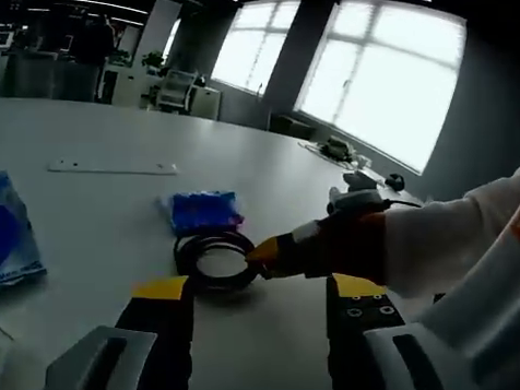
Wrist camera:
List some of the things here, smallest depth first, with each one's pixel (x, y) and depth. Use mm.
black cable coil: [188, 250], 283 mm
blue plastic packet: [190, 213], 355 mm
office chair: [175, 92], 2952 mm

